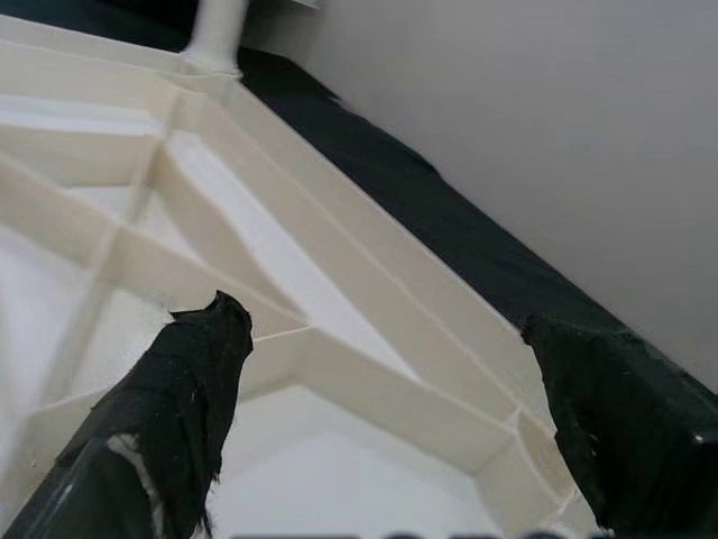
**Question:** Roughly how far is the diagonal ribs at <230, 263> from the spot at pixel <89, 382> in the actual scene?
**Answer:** About 0.105 m

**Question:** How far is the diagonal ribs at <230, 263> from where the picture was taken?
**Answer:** About 0.258 m

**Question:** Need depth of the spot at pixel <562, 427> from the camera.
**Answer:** About 0.084 m

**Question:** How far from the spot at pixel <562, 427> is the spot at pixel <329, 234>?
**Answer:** About 0.230 m

